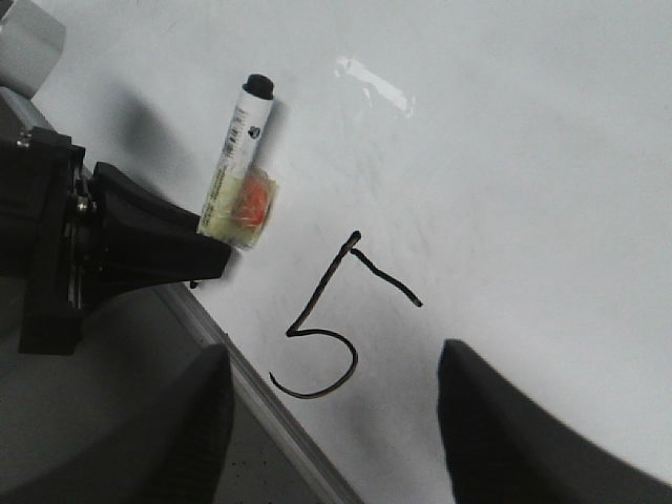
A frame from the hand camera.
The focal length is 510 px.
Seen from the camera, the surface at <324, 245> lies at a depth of 10.6 inches.
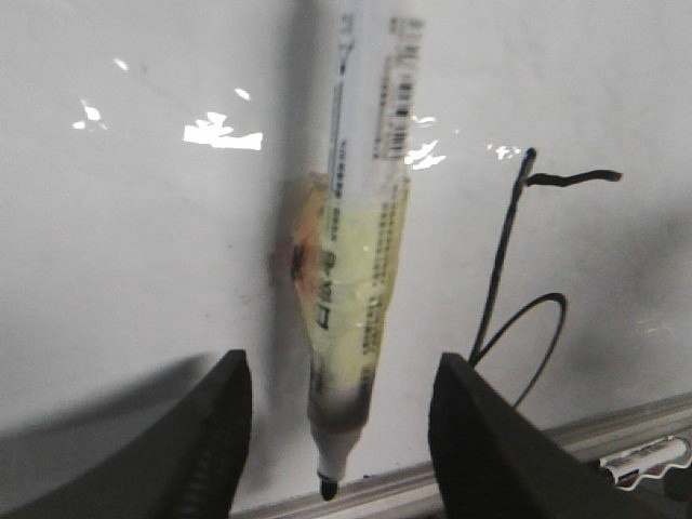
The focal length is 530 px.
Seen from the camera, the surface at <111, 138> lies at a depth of 4.0 inches.
